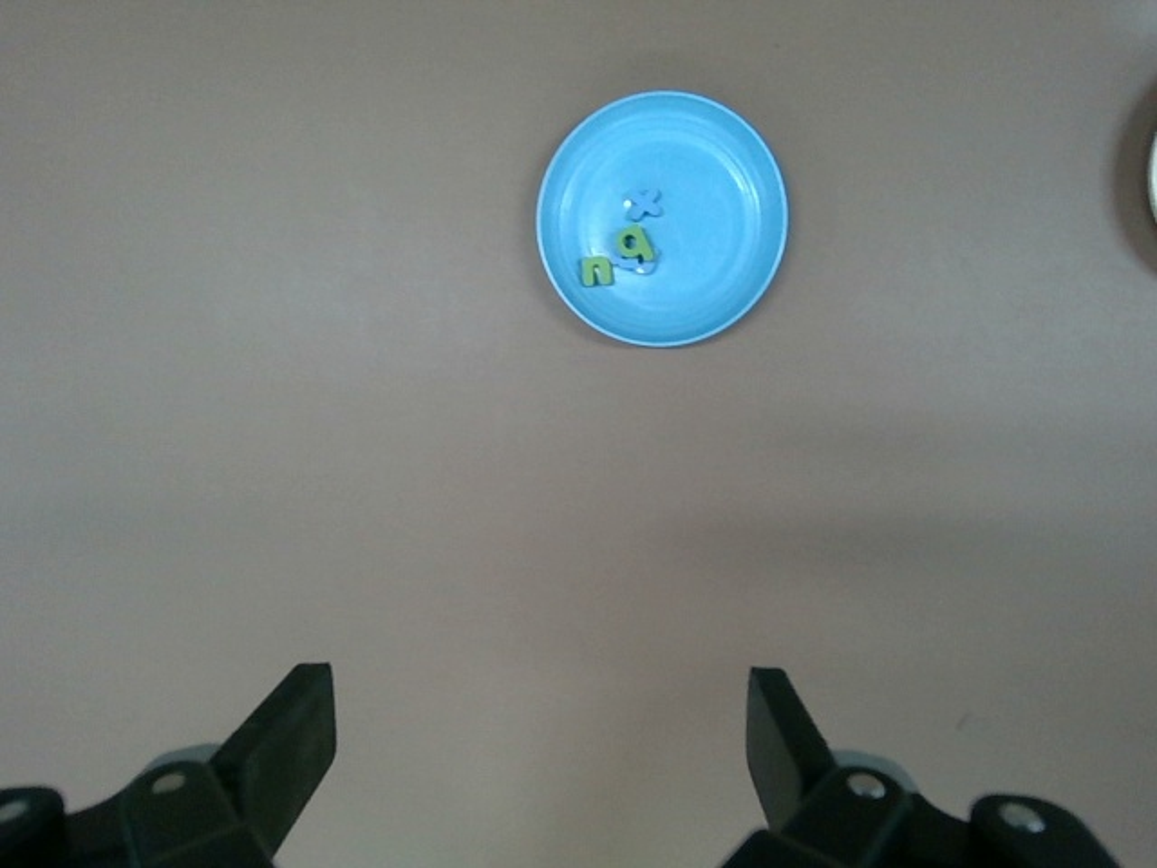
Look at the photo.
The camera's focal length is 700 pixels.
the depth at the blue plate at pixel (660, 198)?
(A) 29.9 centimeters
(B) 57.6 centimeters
B
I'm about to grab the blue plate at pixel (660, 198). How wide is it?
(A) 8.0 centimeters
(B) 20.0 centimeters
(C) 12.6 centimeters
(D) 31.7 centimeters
B
